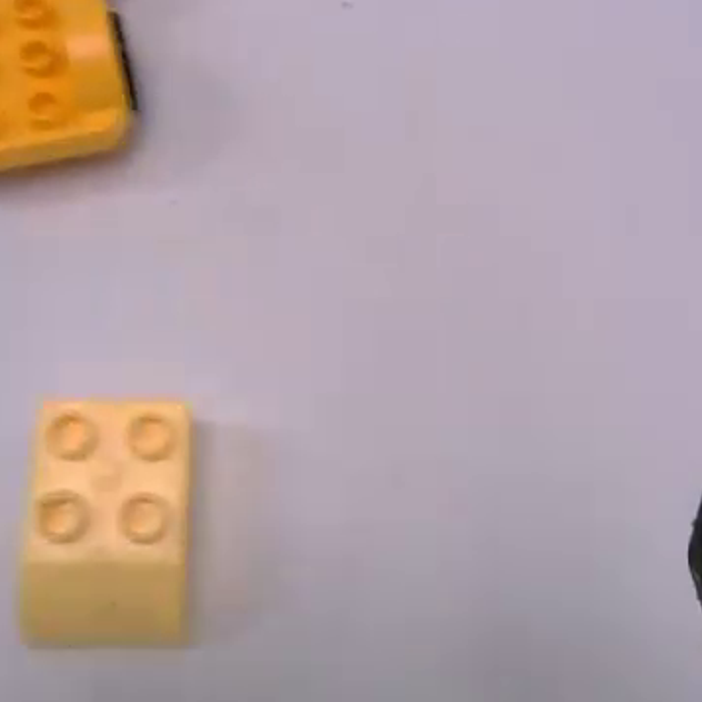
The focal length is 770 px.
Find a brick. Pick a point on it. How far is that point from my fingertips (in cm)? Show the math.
Where the fingertips would meet: pixel (318, 527), depth ≈ 9.5 cm
Brick: pixel (107, 533), depth ≈ 14.8 cm
Forward = object depth − fingertip depth = 14.8 − 9.5 = 5.3 cm
Right of the fingertips ≈ -4.0 cm
Down from the fingertips ≈ 2.1 cm
Total distance = √(forward² + right² + down²) = √(5.3² + (-4.0)² + 2.1²) = 7.0 cm
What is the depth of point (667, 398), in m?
0.191
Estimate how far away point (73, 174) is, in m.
0.206
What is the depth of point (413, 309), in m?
0.196
